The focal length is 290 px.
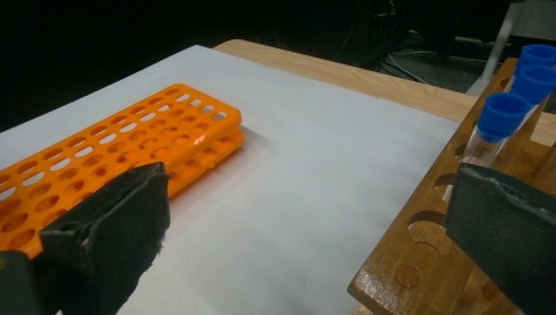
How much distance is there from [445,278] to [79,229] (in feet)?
0.407

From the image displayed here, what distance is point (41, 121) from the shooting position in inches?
16.57

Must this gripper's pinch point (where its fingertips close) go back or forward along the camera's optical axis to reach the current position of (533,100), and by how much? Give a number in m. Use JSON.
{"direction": "forward", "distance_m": 0.030}

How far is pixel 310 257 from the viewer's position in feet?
0.705

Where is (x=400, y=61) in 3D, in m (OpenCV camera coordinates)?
(0.747, -0.581, 1.722)

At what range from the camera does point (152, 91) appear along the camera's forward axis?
0.454 meters

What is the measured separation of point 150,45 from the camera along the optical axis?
1.080 m

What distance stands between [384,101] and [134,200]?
34.1 centimetres

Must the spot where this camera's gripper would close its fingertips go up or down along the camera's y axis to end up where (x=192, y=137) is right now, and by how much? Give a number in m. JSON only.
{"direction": "up", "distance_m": 0.025}

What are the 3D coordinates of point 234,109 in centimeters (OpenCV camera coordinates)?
(-4.4, -4.8, 29.1)

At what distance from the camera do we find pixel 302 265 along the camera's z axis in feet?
0.693

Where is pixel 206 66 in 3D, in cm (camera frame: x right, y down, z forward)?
(-12.4, -15.8, 49.6)

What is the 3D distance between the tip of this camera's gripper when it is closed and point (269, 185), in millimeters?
164

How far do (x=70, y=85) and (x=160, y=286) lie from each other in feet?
3.089

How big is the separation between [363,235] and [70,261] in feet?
0.669

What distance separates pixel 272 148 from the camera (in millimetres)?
313

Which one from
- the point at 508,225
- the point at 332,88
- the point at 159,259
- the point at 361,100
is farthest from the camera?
the point at 332,88

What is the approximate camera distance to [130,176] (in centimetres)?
7.6

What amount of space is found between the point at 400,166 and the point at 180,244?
0.212m

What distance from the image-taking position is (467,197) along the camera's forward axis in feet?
0.251

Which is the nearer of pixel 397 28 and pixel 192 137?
pixel 192 137

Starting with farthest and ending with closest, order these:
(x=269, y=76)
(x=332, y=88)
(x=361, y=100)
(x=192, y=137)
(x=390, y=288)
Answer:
(x=269, y=76) → (x=332, y=88) → (x=361, y=100) → (x=192, y=137) → (x=390, y=288)

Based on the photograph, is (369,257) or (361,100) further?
(361,100)

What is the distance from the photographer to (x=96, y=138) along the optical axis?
0.282 metres

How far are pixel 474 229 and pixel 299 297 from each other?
147 millimetres

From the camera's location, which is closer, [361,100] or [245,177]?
[245,177]

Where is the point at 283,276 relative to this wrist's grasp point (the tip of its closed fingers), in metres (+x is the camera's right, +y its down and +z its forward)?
(-0.004, 0.080, 0.095)
